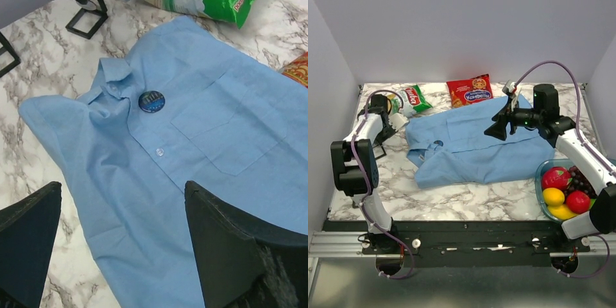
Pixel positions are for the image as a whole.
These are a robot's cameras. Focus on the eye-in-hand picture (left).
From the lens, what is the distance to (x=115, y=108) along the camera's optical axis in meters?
0.369

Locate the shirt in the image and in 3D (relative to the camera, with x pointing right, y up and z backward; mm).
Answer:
(198, 145), at (63, 12, -385)

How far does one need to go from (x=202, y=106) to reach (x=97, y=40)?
0.284m

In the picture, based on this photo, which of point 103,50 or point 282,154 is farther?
point 103,50

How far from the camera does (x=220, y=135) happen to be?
0.385m

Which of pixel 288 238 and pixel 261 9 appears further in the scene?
pixel 261 9

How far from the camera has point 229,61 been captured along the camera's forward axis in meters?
0.402

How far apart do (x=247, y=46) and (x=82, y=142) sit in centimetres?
33.7

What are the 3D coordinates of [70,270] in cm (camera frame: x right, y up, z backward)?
(-12.4, -17.1, -37.5)

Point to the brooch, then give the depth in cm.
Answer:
(151,101), 43.5 cm

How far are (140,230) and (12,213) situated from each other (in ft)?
0.893

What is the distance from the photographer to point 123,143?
0.387 metres

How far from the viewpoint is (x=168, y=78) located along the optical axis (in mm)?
447

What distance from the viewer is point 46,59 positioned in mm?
538

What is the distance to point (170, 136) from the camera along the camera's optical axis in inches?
15.61

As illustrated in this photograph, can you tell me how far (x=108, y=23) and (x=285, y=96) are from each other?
0.382 m

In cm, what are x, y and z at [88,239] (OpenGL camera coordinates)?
(-8.8, -11.5, -34.4)

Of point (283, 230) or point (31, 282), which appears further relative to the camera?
point (31, 282)

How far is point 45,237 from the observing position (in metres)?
0.119
